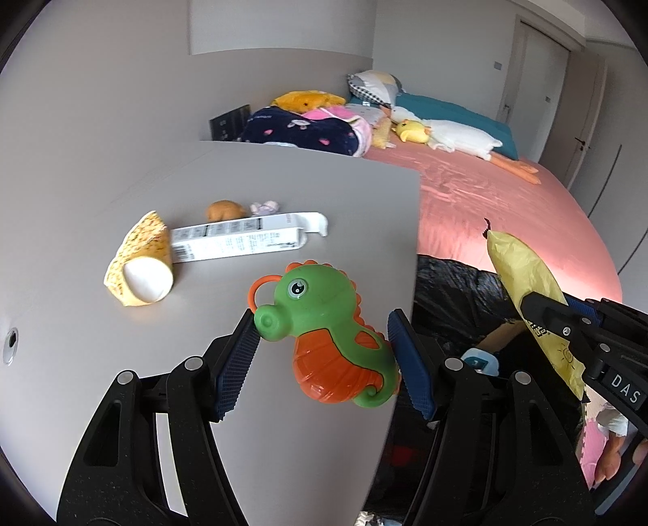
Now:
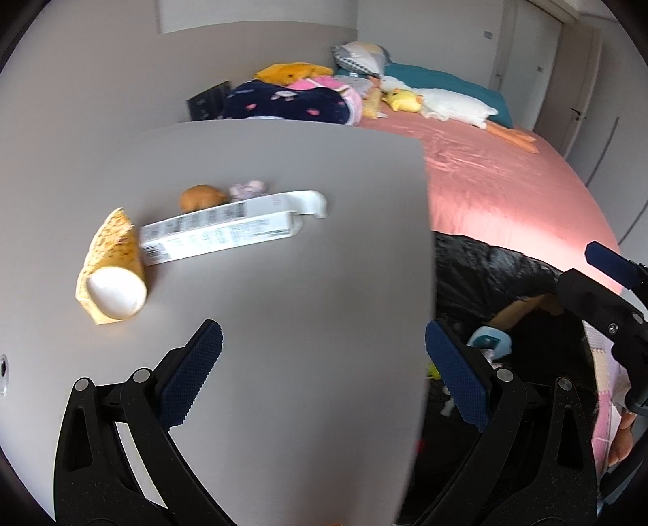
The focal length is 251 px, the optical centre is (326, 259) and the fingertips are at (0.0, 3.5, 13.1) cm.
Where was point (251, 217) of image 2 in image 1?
[266, 230]
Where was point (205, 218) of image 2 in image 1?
[229, 227]
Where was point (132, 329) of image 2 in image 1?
[156, 313]
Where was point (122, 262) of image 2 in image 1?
[157, 255]
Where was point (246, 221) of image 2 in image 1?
[262, 233]
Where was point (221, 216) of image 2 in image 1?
[242, 227]
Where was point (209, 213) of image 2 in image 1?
[233, 223]
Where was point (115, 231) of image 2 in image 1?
[148, 230]
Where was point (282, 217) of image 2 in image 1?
[292, 232]
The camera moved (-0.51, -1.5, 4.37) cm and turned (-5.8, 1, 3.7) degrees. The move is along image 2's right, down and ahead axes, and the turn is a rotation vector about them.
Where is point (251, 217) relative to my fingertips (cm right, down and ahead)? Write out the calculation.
In image 1: (266, 230)
Lens distortion: small
Corrected for the turn = (266, 230) rotated by (5.8, -1, -3.7) degrees = (258, 208)
Parallax in y = 208 - 217 = -9 px, too small to triangulate
Estimated depth ~ 18.9 cm
Right of the camera ~ -5.9 cm
Down from the camera ~ -3.3 cm
Offset = (right, down, depth) - fingertips = (-5.9, -3.3, 18.9) - (0.0, 3.5, 13.1) = (-5.9, -6.8, 5.8) cm
Between the fingers? no
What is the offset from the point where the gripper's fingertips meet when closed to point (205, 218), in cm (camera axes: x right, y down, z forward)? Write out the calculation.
In image 1: (229, 227)
Lens distortion: too large to triangulate
Estimated depth ~ 18.7 cm
Right of the camera ~ -9.9 cm
Down from the camera ~ -3.4 cm
Offset = (right, down, depth) - fingertips = (-9.9, -3.4, 18.7) - (0.0, 3.5, 13.1) = (-9.9, -6.9, 5.6) cm
Between the fingers? no
